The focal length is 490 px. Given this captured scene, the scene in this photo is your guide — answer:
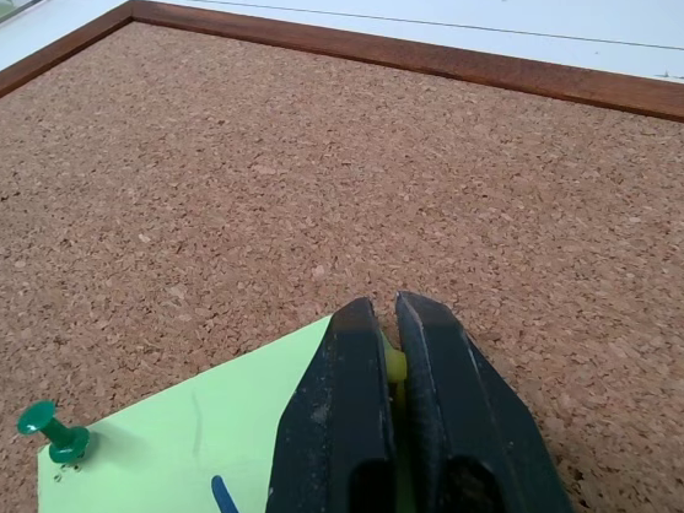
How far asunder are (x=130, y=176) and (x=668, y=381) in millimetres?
154

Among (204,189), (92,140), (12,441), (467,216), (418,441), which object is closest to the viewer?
(418,441)

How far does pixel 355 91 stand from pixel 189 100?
0.208 ft

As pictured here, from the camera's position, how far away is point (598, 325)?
0.101 meters

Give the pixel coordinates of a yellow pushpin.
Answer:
(393, 362)

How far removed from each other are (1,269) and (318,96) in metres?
0.114

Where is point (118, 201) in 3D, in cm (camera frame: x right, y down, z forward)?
(-6.9, -1.7, 14.8)

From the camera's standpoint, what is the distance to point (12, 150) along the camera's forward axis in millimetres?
176

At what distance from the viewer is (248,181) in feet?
0.482

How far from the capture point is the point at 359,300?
0.095 m

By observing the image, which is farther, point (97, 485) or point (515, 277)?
point (515, 277)

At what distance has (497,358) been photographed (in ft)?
0.323

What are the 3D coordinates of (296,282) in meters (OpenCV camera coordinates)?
(-0.011, 0.007, 0.119)

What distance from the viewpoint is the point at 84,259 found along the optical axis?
0.133m

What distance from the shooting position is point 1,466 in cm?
9.7

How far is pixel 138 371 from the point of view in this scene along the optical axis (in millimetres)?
107

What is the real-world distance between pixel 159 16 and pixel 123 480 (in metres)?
0.223

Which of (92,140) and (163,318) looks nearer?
(163,318)
